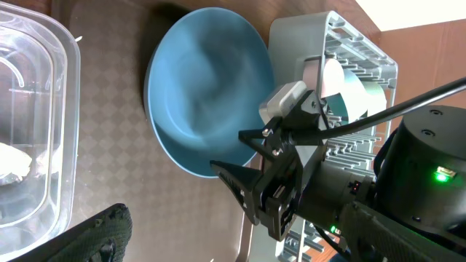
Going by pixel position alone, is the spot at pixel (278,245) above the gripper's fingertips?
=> No.
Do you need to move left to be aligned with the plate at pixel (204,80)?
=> Yes.
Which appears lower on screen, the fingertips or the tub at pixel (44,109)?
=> The fingertips.
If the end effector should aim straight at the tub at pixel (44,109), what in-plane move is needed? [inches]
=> left 6.4; up 0.0
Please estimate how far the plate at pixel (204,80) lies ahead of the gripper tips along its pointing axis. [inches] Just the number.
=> 9.9
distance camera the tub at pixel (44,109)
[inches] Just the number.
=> 8.0
